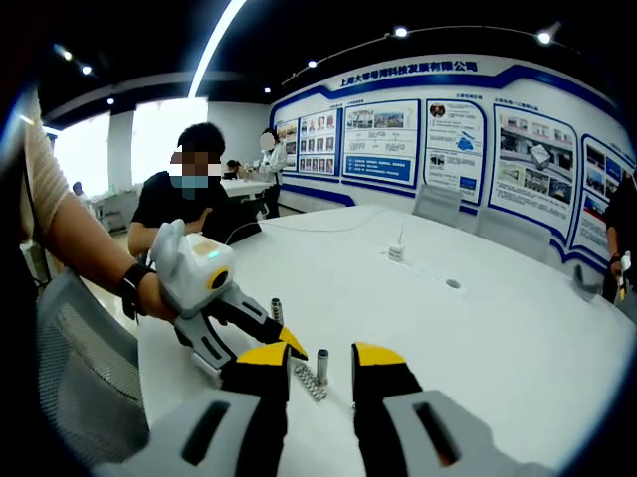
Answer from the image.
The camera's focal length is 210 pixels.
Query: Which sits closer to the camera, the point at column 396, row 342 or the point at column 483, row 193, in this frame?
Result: point at column 396, row 342
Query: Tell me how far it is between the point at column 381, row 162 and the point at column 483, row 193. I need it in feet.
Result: 4.2
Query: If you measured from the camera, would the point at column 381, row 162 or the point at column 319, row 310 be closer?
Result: point at column 319, row 310
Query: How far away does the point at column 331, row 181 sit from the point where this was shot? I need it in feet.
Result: 10.3
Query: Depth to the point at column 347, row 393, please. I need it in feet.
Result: 0.6
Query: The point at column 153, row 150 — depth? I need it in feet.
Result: 9.3
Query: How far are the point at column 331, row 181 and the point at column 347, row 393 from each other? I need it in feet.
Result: 10.4
